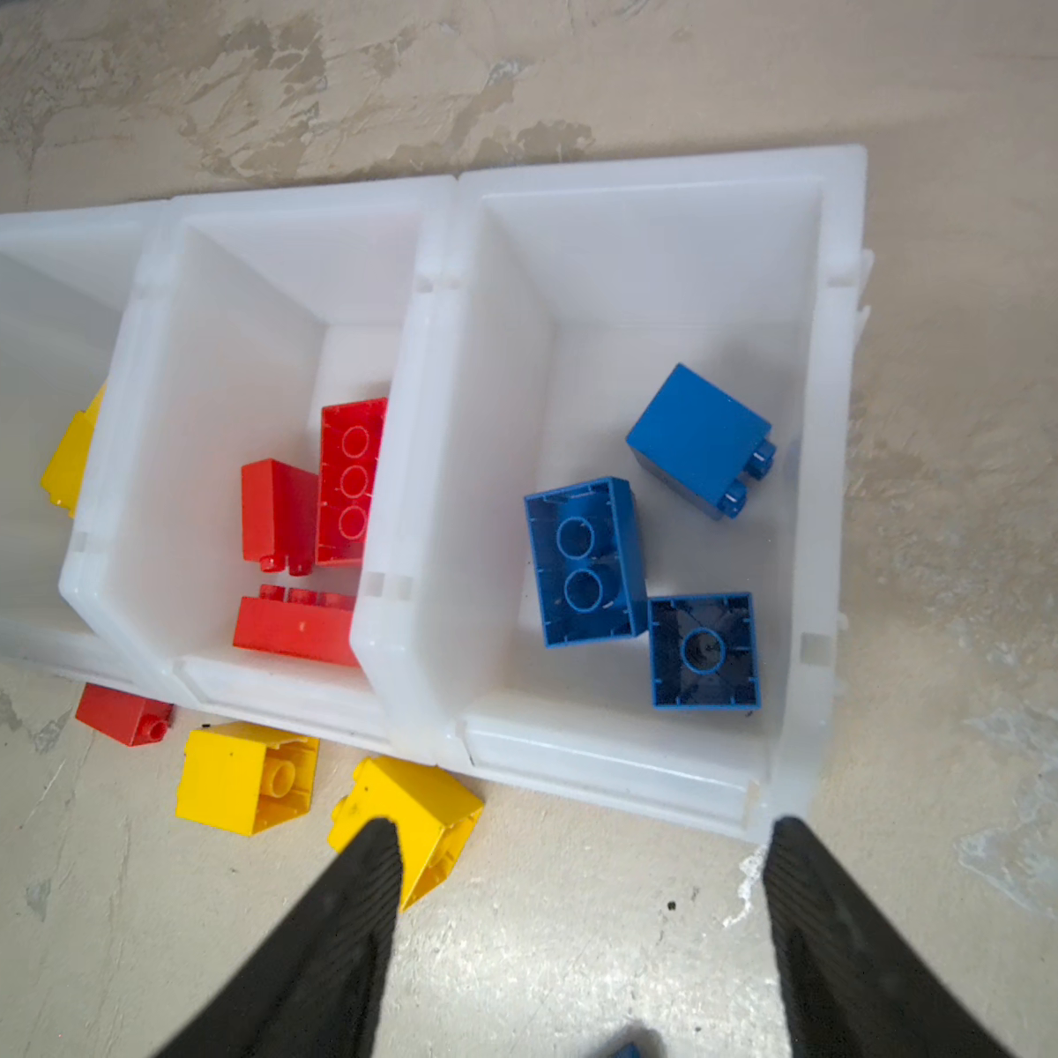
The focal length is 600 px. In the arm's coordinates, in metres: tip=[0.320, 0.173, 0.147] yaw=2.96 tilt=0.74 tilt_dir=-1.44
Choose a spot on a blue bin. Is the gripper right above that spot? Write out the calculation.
Blue bin: at (616, 760)
Spot straight below the gripper: (667, 778)
Error right in the image: about -0.016 m
Error up in the image: about 0.003 m
Image right, in the arm's axes = (cos(yaw), sin(yaw)) = (cos(2.96), sin(2.96)) = (-0.984, 0.181)
Image up, in the arm's axes = (-sin(yaw), cos(yaw)) = (-0.181, -0.984)
Move = error right * image right + error up * image up = -0.016 * (-0.984, 0.181) + 0.003 * (-0.181, -0.984) = (0.015, -0.006) m
Target = tip + move = (0.320, 0.173) + (0.015, -0.006) = (0.335, 0.167) m
Length of the move = sqrt(0.015^2 + (-0.006)^2) = 0.016 m
Lined up (within 0.02 m)? 0.016 < 0.02, so yes
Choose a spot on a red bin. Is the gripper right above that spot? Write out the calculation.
Red bin: at (268, 687)
Spot straight below the gripper: (667, 778)
Error right in the image: about -0.149 m
Error up in the image: about 0.022 m
Image right, in the arm's axes = (cos(yaw), sin(yaw)) = (cos(2.96), sin(2.96)) = (-0.984, 0.181)
Image up, in the arm's axes = (-sin(yaw), cos(yaw)) = (-0.181, -0.984)
Move = error right * image right + error up * image up = -0.149 * (-0.984, 0.181) + 0.022 * (-0.181, -0.984) = (0.143, -0.049) m
Target = tip + move = (0.320, 0.173) + (0.143, -0.049) = (0.463, 0.124) m
Length of the move = sqrt(0.143^2 + (-0.049)^2) = 0.151 m
Lined up (within 0.02 m)? 0.151 >= 0.02, so no
